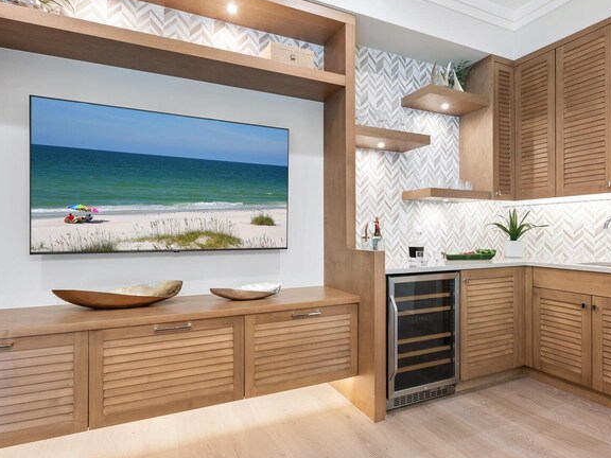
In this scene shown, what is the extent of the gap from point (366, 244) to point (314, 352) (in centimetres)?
104

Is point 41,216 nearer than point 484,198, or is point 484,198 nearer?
point 41,216

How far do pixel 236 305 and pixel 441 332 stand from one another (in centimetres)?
151

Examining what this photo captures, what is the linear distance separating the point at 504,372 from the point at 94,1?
3.87 m

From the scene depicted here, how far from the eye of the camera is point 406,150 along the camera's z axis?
9.94 ft

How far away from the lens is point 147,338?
1.75 meters

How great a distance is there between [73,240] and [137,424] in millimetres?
1163

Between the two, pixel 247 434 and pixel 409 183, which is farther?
pixel 409 183

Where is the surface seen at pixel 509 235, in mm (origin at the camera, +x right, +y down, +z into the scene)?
(1861, 63, 3265)

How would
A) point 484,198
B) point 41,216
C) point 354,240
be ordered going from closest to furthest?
point 41,216
point 354,240
point 484,198

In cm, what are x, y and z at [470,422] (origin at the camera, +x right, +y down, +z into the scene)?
(101, 119, 219)

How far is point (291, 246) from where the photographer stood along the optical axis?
2.62m

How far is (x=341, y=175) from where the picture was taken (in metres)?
2.51

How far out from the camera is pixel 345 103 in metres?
2.47

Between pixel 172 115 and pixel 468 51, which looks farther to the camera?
pixel 468 51

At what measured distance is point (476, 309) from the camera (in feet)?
8.73

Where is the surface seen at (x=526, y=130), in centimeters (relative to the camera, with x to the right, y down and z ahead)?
(193, -86, 313)

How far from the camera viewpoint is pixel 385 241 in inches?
117

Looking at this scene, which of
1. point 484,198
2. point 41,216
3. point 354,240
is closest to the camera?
point 41,216

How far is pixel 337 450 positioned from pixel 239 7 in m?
2.71

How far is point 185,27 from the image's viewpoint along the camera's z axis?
2.34 m

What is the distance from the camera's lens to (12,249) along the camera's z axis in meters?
1.91

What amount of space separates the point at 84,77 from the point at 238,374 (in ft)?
6.32
